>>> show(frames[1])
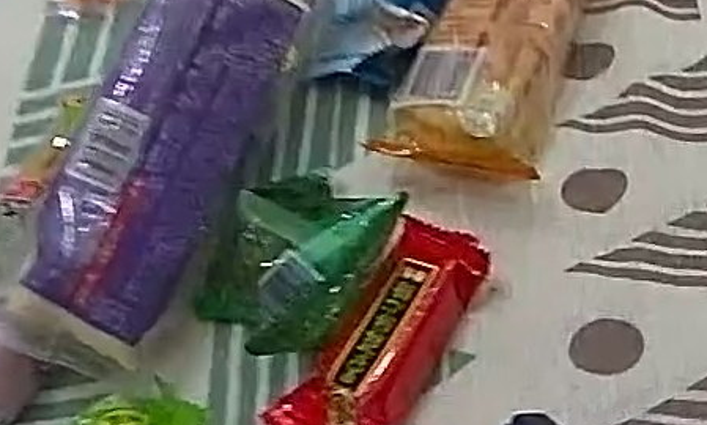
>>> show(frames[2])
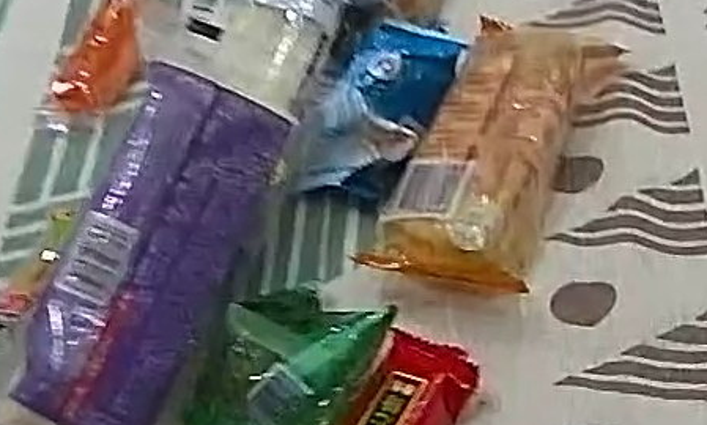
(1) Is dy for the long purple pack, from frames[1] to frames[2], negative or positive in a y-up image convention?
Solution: negative
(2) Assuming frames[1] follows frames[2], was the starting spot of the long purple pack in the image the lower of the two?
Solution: yes
